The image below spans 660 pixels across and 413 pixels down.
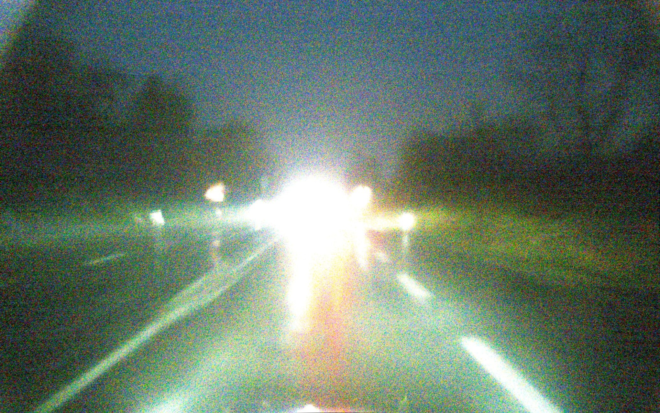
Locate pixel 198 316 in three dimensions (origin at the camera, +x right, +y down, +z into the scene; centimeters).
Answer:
(-186, 147, 756)

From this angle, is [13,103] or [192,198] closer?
[13,103]

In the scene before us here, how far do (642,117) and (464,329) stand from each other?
49.6 ft

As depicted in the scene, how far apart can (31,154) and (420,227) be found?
72.3ft

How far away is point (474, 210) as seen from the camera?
3645 centimetres

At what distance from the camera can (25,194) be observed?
90.9ft

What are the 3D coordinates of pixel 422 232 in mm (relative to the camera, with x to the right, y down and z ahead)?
(5457, 1754, 34723)

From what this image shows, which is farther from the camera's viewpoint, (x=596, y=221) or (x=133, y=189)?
(x=133, y=189)

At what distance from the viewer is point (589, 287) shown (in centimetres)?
1302

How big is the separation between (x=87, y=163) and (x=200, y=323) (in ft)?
102

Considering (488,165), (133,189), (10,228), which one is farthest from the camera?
(133,189)

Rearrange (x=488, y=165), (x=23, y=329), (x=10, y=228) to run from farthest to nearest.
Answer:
(x=488, y=165), (x=10, y=228), (x=23, y=329)

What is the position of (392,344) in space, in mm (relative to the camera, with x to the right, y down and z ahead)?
(633, 1487, 6141)

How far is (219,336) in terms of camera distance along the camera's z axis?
6.36m

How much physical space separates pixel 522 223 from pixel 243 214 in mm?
32106

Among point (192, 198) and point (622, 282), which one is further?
point (192, 198)

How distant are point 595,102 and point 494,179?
9587 mm

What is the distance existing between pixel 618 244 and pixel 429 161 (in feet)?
90.4

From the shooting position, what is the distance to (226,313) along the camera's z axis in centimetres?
758

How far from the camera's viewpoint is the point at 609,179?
70.9 feet

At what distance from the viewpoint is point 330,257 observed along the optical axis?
24.2m

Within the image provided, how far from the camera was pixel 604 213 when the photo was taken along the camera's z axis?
21.8 meters

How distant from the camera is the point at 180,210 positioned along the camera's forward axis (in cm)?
4837
